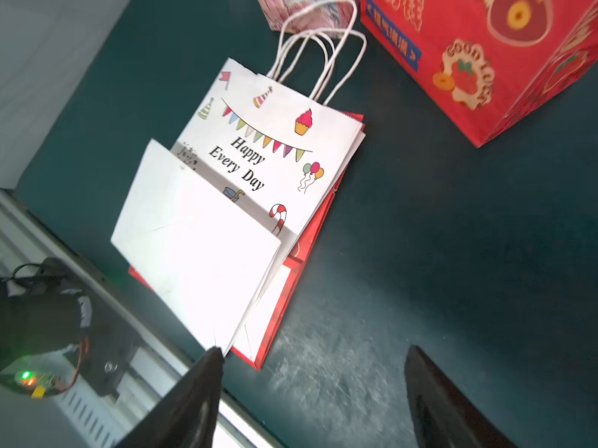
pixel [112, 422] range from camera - 0.294 m
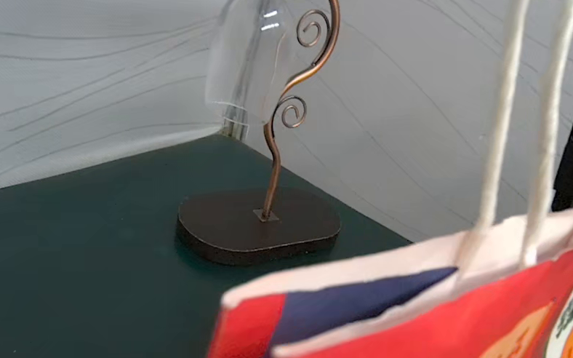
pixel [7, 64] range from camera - 0.528 m
